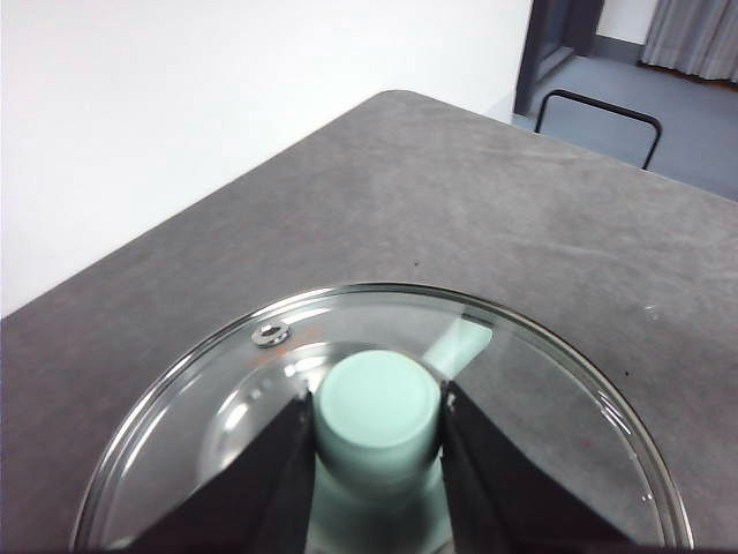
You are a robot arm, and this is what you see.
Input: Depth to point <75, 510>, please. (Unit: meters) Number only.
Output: 0.393
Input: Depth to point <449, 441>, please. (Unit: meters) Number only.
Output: 0.097
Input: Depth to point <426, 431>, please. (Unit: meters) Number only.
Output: 0.108
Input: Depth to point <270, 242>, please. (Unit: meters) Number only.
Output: 0.615
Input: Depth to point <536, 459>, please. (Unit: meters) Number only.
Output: 0.383
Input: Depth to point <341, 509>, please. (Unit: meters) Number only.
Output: 0.116
